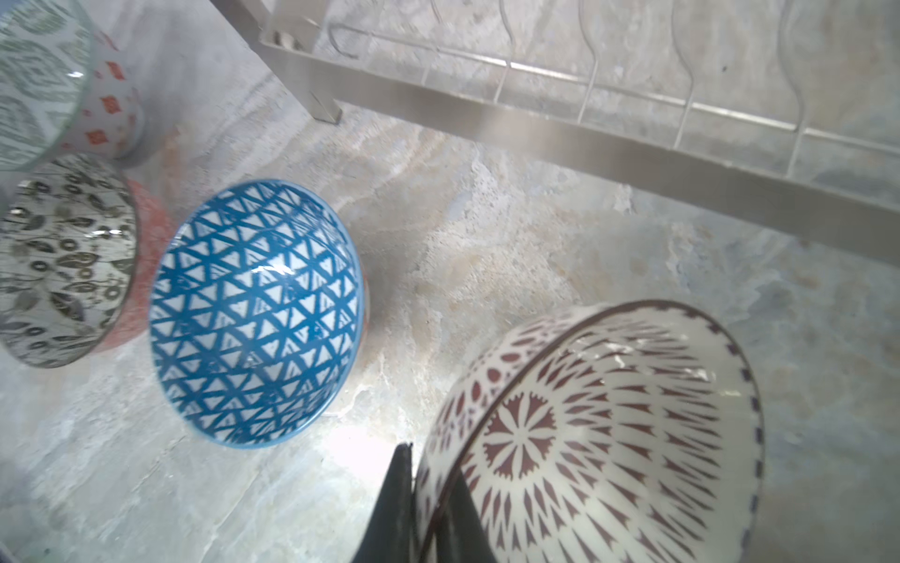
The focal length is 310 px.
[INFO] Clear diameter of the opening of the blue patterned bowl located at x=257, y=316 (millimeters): 112
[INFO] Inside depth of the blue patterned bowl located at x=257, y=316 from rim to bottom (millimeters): 47
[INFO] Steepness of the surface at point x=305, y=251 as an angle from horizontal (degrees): 31
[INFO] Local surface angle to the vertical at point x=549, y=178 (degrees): 90
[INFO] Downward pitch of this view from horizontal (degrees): 79
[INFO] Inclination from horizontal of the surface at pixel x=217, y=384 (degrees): 73
